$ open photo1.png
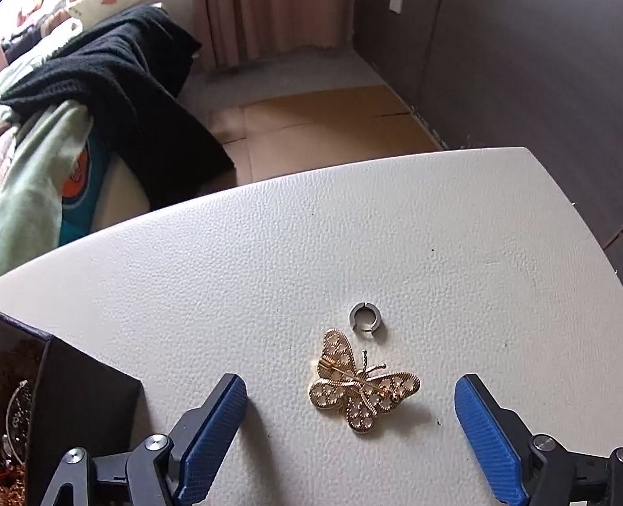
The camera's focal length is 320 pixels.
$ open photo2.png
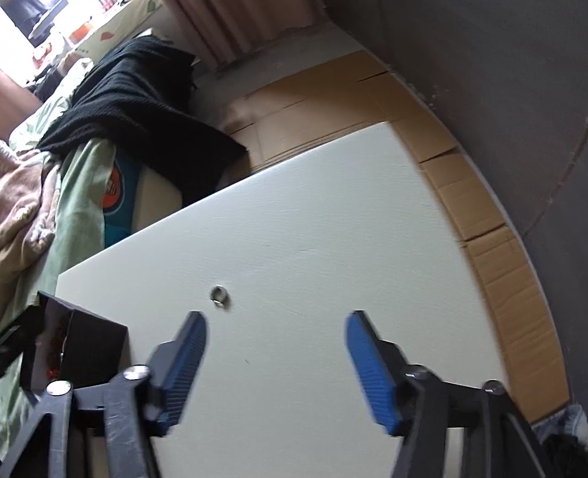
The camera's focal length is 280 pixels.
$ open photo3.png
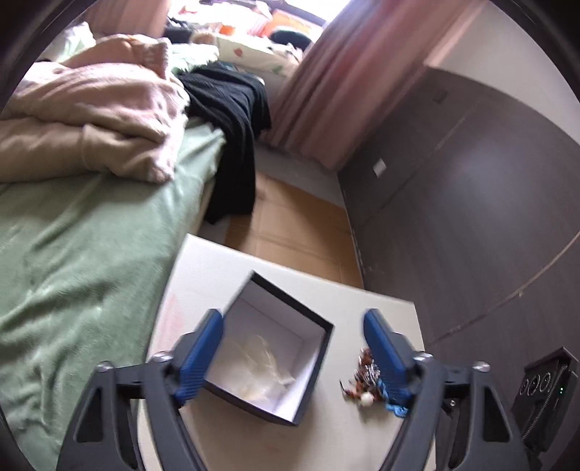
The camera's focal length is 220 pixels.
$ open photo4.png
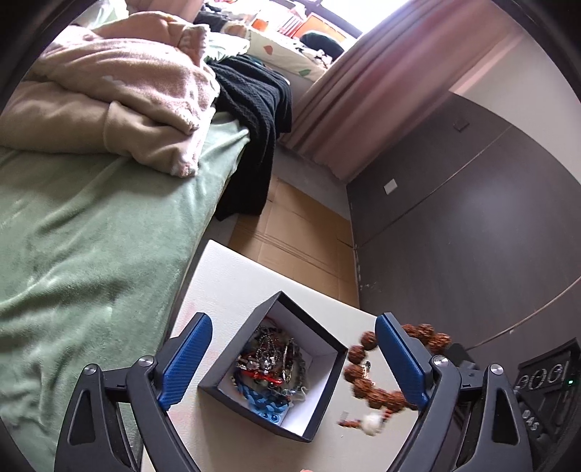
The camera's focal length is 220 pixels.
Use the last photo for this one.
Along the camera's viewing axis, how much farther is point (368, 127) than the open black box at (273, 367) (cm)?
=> With the open black box at (273, 367) set to zero depth, point (368, 127) sits at 103.9 cm.
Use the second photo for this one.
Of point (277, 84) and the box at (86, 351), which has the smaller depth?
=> Of the two, point (277, 84) and the box at (86, 351), the one nearest the camera is the box at (86, 351).
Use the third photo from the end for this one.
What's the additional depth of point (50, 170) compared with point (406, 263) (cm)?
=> The range offset of point (50, 170) beyond point (406, 263) is 27.9 cm.
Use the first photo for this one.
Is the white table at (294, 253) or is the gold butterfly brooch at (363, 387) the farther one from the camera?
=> Comparing how far the white table at (294, 253) and the gold butterfly brooch at (363, 387) are from the camera, the farther is the white table.
